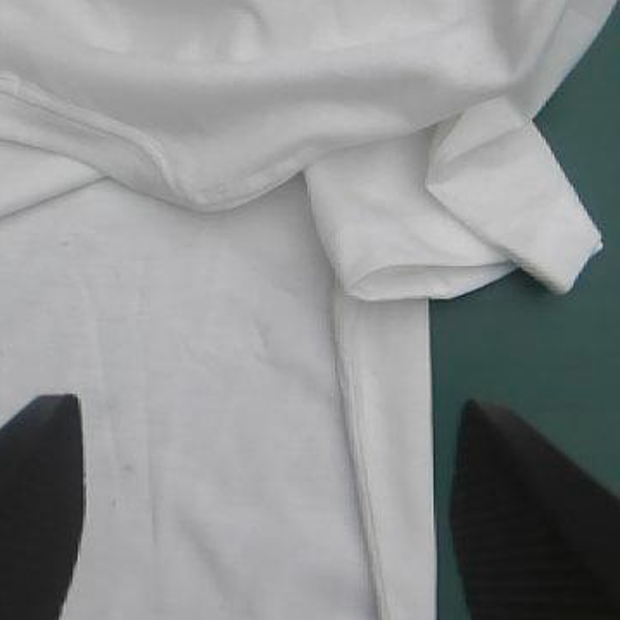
Question: What is the distance that the fingertips are from the white T-shirt at 166,171? (in millimeters) Leave out the unit.
Answer: 225

